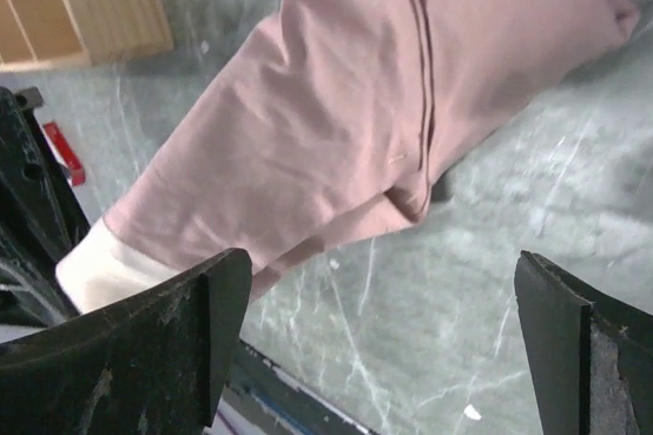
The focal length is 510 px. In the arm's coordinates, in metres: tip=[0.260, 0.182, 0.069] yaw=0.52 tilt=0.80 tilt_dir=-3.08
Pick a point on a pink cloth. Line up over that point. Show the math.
Pink cloth: pixel (416, 21)
Where the gripper would land: (498, 186)
Offset right in the picture ≈ -0.018 m
Offset up in the picture ≈ 0.060 m
Picture right, in the arm's axes = (cos(yaw), sin(yaw)) = (cos(0.52), sin(0.52)) = (0.868, 0.497)
Picture up, in the arm's axes = (-sin(yaw), cos(yaw)) = (-0.497, 0.868)
Move = offset right · picture right + offset up · picture up = -0.018 · (0.868, 0.497) + 0.060 · (-0.497, 0.868) = (-0.045, 0.043) m
Target = tip + move = (0.260, 0.182) + (-0.045, 0.043) = (0.215, 0.225) m
Distance to move = √((-0.045)² + 0.043²) = 0.062 m
Lined up already (within 0.02 m)? 0.062 ≥ 0.02, so no
